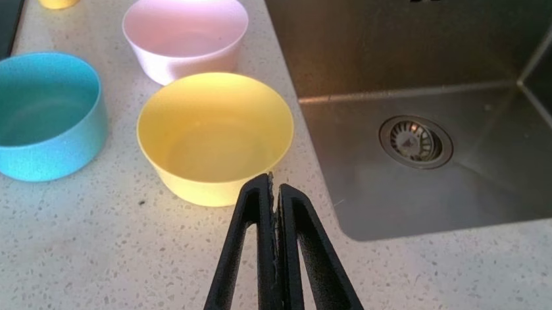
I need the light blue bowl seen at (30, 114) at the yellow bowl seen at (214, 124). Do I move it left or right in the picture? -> Right
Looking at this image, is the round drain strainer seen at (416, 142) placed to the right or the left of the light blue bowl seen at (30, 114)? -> Right
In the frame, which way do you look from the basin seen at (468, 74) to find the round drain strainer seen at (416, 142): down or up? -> Down
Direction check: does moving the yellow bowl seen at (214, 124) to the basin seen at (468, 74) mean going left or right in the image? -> Right
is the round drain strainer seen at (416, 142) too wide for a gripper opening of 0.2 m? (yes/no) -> No
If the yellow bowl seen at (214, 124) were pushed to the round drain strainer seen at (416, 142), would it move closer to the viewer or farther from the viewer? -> Farther
